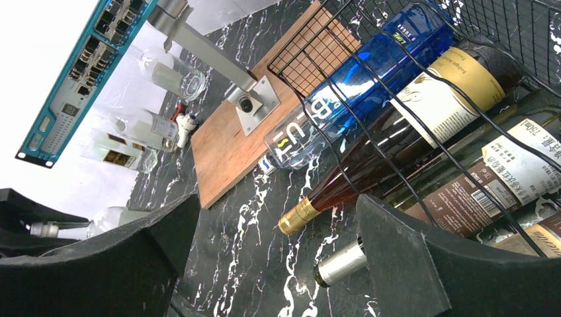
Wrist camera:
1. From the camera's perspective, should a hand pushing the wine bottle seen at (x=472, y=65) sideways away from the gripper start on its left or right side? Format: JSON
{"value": "left"}
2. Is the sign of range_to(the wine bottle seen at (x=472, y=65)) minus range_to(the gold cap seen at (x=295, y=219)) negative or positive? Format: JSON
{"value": "negative"}
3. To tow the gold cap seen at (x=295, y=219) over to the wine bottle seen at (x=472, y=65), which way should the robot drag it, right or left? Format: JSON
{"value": "right"}
